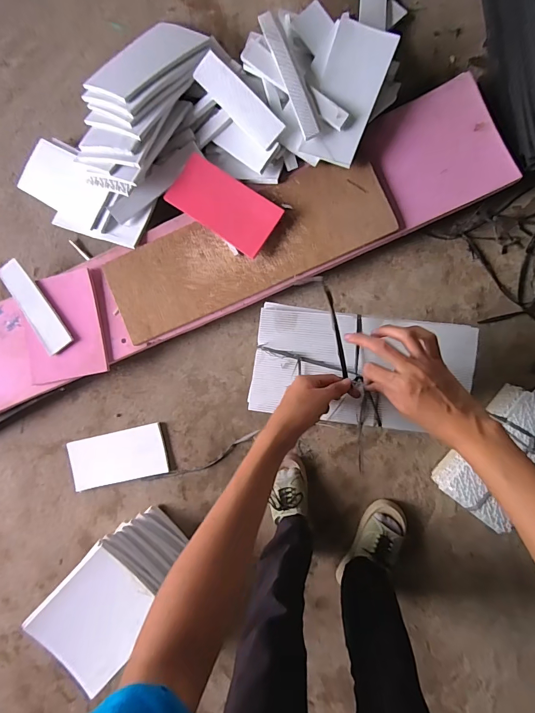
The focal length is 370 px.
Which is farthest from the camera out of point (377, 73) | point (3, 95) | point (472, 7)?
point (3, 95)

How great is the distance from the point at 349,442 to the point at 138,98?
965 millimetres

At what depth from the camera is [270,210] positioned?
852 mm

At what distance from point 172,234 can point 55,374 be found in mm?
476

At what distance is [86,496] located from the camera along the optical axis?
103.3 cm

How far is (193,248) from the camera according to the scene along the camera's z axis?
917 millimetres

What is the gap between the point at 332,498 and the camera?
3.181 ft

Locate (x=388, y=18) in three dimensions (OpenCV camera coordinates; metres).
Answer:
(0.283, -0.794, 0.876)

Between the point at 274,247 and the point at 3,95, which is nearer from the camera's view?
the point at 274,247

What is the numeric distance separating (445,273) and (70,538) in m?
1.214

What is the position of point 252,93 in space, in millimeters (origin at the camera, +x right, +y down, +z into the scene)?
(-34, -593, 838)

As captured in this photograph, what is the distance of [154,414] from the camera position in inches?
39.85

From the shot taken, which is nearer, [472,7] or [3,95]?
[472,7]

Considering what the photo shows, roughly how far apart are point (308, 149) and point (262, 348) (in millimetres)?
572

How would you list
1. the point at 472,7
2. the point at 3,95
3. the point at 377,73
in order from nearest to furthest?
the point at 377,73 < the point at 472,7 < the point at 3,95

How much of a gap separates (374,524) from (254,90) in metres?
1.064

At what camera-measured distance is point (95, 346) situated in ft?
3.123

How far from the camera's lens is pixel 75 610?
806 mm

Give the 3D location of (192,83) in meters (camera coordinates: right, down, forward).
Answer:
(-0.180, -0.655, 0.894)

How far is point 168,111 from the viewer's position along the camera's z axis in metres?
0.898

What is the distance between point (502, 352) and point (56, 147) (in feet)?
4.045

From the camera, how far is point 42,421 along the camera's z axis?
1.055m

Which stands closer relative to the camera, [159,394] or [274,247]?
[274,247]
